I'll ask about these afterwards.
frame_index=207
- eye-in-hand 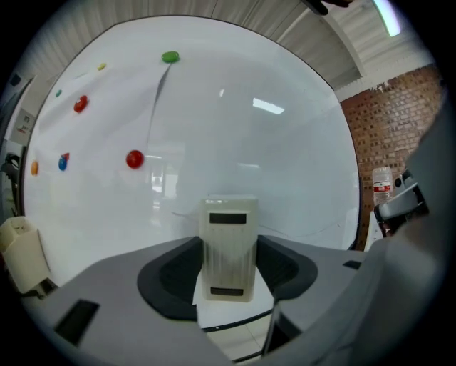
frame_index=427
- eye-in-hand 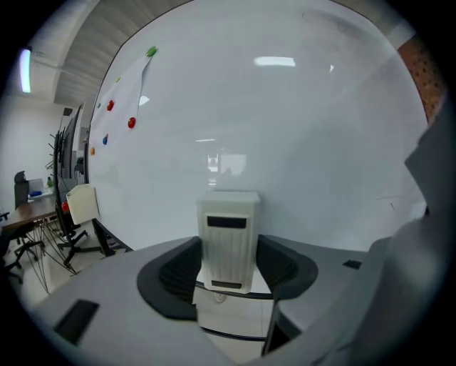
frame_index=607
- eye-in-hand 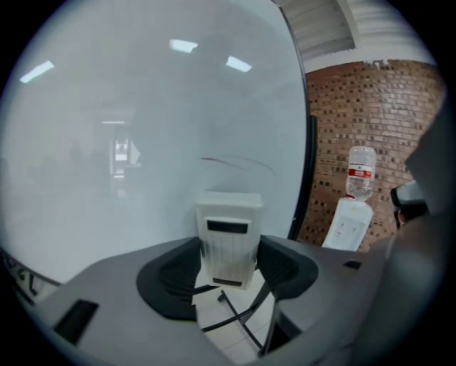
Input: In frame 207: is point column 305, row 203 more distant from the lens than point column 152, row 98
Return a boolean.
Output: True
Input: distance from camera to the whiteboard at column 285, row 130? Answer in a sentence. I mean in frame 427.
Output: The distance from the camera to the whiteboard at column 285, row 130 is 103 millimetres.
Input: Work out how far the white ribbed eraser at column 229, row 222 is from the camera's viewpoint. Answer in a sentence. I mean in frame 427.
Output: The white ribbed eraser at column 229, row 222 lies at roughly 82 millimetres from the camera.
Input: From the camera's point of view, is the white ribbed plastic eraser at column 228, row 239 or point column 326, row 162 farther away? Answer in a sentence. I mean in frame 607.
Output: Out of point column 326, row 162 and the white ribbed plastic eraser at column 228, row 239, the one further from the camera is point column 326, row 162.
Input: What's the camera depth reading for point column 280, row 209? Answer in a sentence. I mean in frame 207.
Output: The distance between the lens and point column 280, row 209 is 175 millimetres.
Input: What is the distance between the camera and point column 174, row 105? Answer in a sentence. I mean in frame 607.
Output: From the lens, point column 174, row 105 is about 81 millimetres away.
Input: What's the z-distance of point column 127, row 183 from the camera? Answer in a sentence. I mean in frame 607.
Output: From the lens, point column 127, row 183 is about 78 millimetres away.
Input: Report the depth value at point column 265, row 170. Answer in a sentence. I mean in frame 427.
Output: The camera sees point column 265, row 170 at a depth of 113 millimetres.
